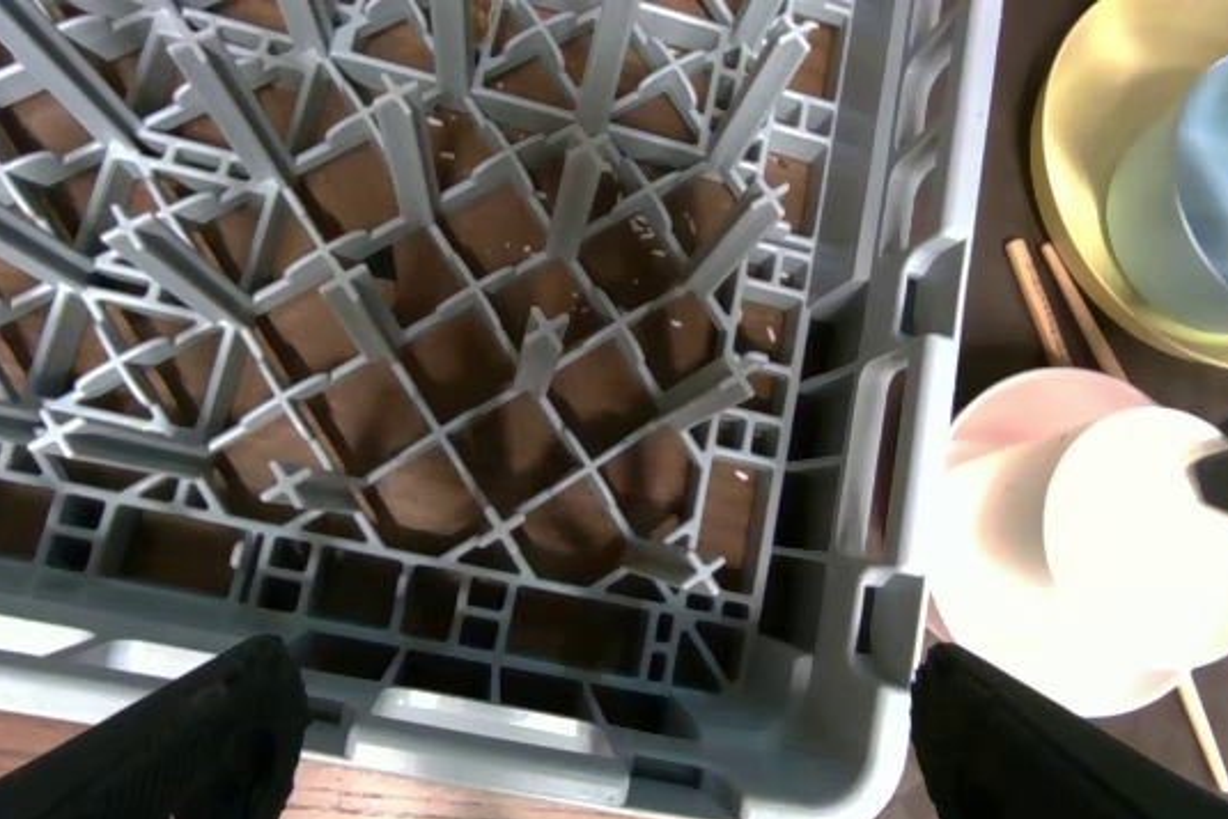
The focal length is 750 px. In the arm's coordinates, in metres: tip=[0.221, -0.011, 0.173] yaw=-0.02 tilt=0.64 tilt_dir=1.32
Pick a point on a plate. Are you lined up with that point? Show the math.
Plate: pixel (1144, 44)
Spot straight below the gripper: (522, 588)
Offset right in the image ≈ 0.276 m
Offset up in the image ≈ 0.244 m
Image right, in the arm's axes = (cos(yaw), sin(yaw)) = (cos(-0.02), sin(-0.02)) = (1.000, -0.020)
Image up, in the arm's axes = (-sin(yaw), cos(yaw)) = (0.020, 1.000)
Move = offset right · image right + offset up · image up = 0.276 · (1.000, -0.020) + 0.244 · (0.020, 1.000) = (0.281, 0.238) m
Target = tip + move = (0.221, -0.011) + (0.281, 0.238) = (0.502, 0.227) m
Distance to move = √(0.281² + 0.238²) = 0.368 m
Lined up (within 0.02 m)? 0.368 ≥ 0.02, so no
